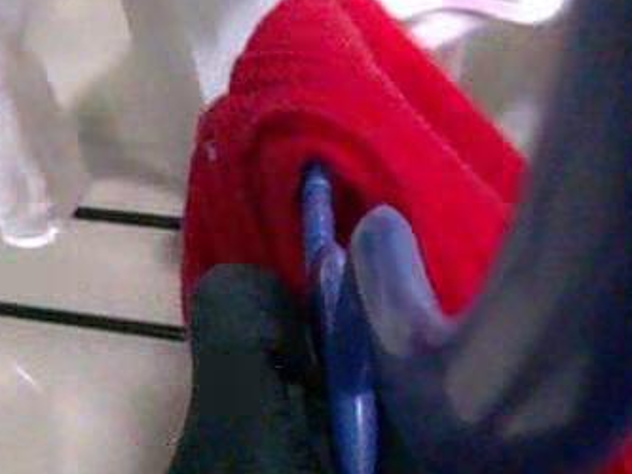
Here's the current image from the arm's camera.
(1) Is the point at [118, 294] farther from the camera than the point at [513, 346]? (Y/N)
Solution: Y
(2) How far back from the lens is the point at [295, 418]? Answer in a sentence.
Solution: In camera coordinates, the point at [295, 418] has a depth of 6.6 centimetres.
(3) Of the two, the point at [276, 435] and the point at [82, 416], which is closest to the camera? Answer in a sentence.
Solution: Of the two, the point at [276, 435] and the point at [82, 416], the one nearest the camera is the point at [276, 435].
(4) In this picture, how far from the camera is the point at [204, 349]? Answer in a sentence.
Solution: The point at [204, 349] has a depth from the camera of 7.6 centimetres.
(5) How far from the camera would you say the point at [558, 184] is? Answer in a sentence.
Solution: From where the picture was taken, the point at [558, 184] is about 5.6 centimetres away.
